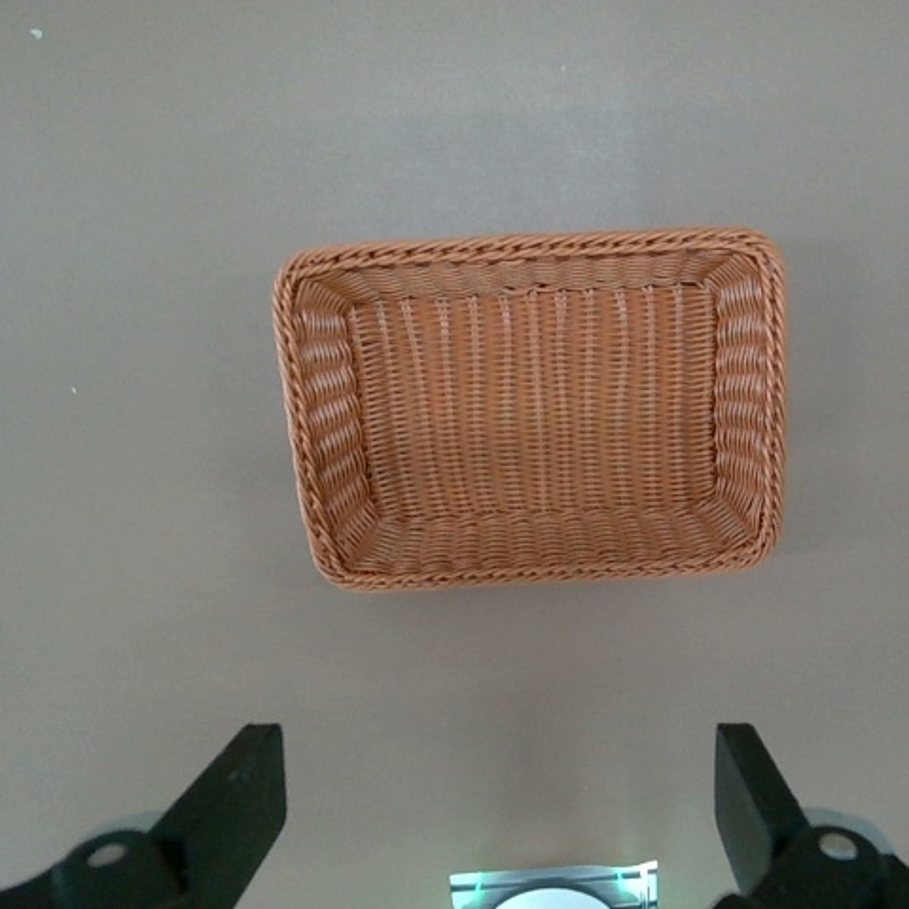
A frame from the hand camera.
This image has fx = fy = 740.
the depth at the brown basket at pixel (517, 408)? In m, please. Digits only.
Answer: 0.564
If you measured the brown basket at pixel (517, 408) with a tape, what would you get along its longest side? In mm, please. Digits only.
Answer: 340
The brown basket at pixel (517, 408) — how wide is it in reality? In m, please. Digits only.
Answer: 0.241
